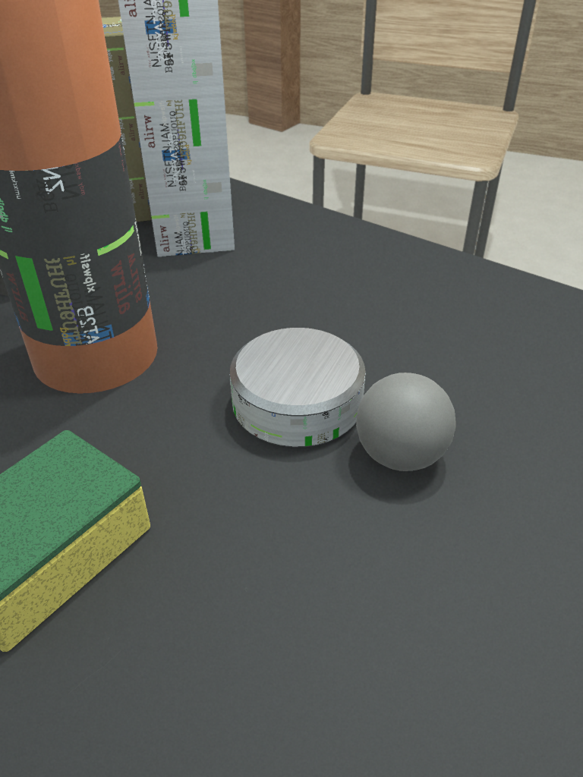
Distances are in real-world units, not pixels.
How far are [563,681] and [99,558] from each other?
8.95 inches

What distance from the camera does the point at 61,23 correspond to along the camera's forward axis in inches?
12.60

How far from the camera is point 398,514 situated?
374 mm

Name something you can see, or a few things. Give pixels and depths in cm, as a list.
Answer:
- ball [405,422]: 36.2 cm

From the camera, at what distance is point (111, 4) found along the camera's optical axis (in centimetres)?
292.6

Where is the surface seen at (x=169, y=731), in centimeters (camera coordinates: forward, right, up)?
(28.7, -5.2, -14.7)

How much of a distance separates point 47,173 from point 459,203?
85.99 inches

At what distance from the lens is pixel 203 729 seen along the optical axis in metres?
0.288

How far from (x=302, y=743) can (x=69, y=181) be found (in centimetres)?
29.9

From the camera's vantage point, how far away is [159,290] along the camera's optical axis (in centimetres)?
54.8

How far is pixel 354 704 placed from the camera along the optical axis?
0.296 metres

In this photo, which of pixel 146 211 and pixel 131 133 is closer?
pixel 131 133

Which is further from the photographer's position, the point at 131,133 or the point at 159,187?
the point at 131,133

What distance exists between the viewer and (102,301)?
41.4cm

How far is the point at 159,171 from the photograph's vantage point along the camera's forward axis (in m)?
0.540

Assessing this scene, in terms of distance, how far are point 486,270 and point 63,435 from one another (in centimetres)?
37.6

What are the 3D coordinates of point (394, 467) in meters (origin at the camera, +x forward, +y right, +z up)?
(0.381, 0.058, -0.045)

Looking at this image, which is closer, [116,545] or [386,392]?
[116,545]
